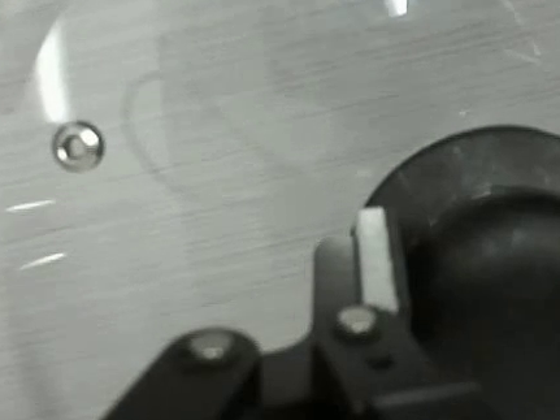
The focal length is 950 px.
<question>Depth reading at point [335, 131]?
Options: 15.7 centimeters | 31.2 centimeters</question>
<answer>31.2 centimeters</answer>
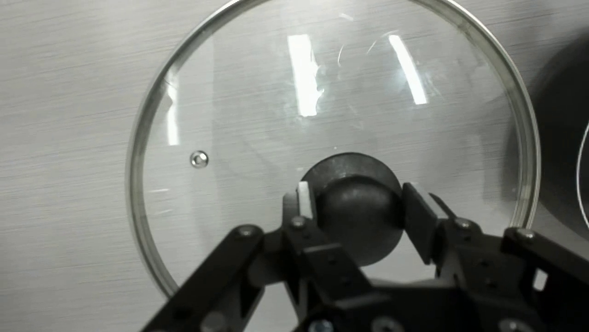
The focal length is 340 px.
<question>Depth reading at point [260, 242]?
Options: 54.3 centimeters | 24.8 centimeters | 5.2 centimeters | 11.3 centimeters</question>
<answer>11.3 centimeters</answer>
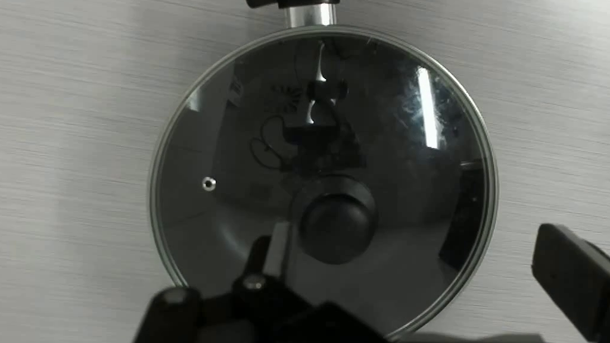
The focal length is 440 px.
<question>Depth reading at point [408, 241]?
Options: 7.6 centimeters | 32.7 centimeters | 20.1 centimeters | 12.4 centimeters</question>
<answer>32.7 centimeters</answer>
